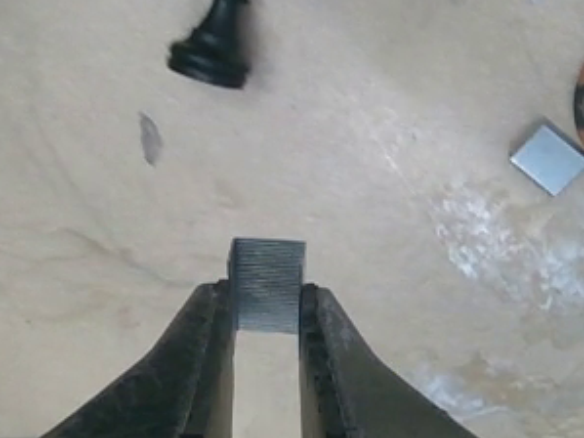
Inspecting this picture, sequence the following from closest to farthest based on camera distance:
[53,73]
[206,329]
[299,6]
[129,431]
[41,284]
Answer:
[129,431] → [206,329] → [299,6] → [53,73] → [41,284]

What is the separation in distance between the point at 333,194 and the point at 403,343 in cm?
4.8

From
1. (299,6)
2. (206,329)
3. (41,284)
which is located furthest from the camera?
(41,284)

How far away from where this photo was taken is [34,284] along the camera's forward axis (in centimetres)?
26.5

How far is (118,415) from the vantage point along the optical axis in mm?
88

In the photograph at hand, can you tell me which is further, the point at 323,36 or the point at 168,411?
the point at 323,36

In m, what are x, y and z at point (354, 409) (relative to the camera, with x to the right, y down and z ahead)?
(0.007, 0.020, 0.091)

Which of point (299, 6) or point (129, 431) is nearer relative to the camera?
point (129, 431)

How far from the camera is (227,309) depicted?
0.128 metres

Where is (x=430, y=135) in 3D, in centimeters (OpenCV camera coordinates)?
(3.5, -2.1, 21.5)

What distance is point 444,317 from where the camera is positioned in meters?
0.235

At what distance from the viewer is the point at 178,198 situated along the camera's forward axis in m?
0.240

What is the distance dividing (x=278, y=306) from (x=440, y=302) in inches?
3.85

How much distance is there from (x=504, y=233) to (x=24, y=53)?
13.9cm

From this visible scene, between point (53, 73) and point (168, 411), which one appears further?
point (53, 73)

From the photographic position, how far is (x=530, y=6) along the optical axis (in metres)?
0.197

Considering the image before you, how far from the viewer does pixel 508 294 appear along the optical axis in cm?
22.8

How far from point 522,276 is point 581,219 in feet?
0.071

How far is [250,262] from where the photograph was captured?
0.144 meters

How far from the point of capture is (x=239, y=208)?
0.236 m

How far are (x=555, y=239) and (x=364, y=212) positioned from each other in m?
0.050

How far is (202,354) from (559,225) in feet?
0.446

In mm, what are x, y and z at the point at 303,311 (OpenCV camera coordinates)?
(2, 14, 128)
